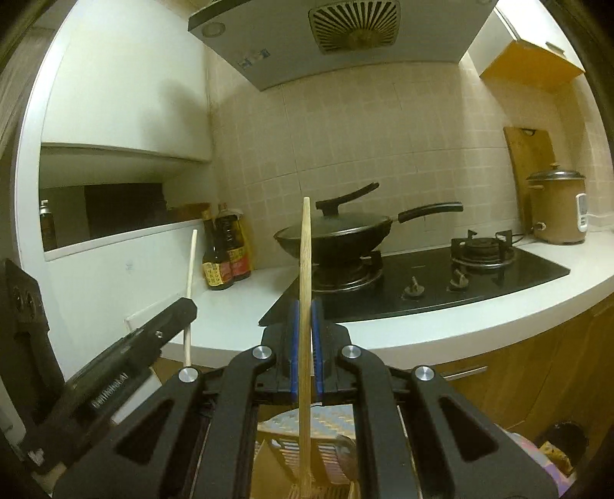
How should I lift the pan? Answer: Grip its long black handle firmly and keep it level so the lid doesn't slide off.
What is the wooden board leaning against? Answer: The tiled wall
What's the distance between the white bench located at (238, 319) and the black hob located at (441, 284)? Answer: 459 millimeters
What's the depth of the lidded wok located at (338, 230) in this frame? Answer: 497 millimeters
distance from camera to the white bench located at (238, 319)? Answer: 507 millimeters
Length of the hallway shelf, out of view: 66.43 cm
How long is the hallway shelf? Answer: The hallway shelf is 66.43 cm long.
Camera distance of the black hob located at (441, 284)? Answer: 445 millimeters
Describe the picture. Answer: A gripper with dark fingers is in a kitchen around an upright wooden stick, with a tiled wall, stove and white counter behind it.
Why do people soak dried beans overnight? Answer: So they cook faster
